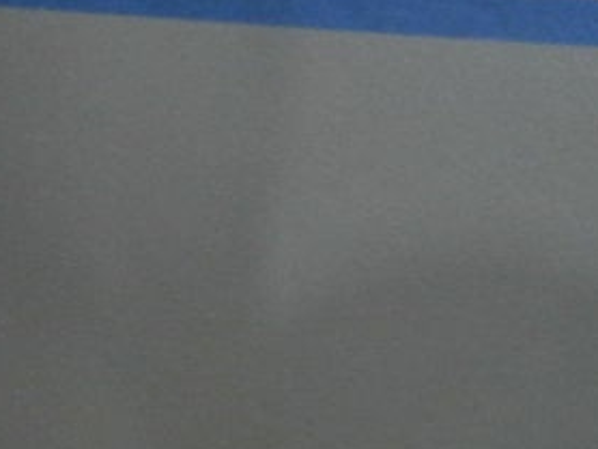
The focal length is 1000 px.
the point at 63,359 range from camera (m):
0.200
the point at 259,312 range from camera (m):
0.203
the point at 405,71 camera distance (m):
0.205
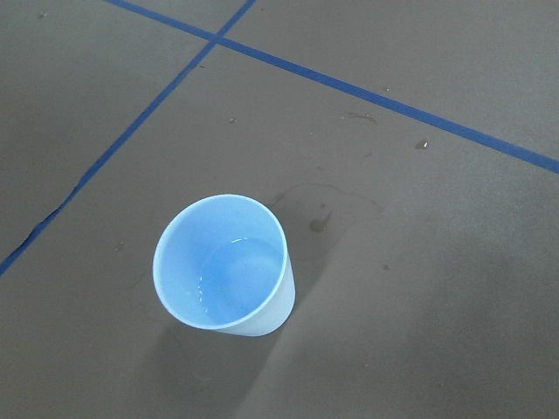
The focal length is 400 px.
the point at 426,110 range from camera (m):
0.332
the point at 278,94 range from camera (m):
0.373
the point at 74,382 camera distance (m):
0.288
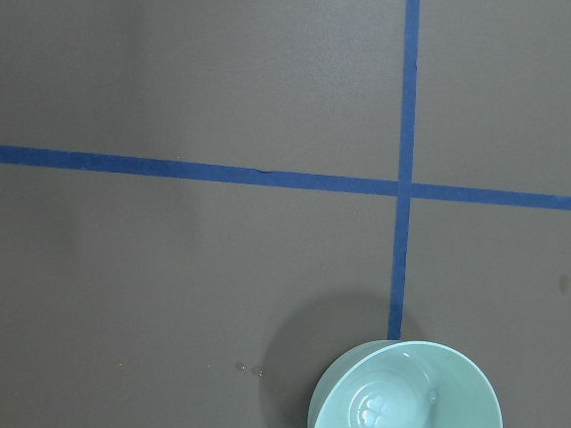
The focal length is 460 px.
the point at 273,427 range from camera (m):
0.289
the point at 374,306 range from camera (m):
0.303
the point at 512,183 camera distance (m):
0.324
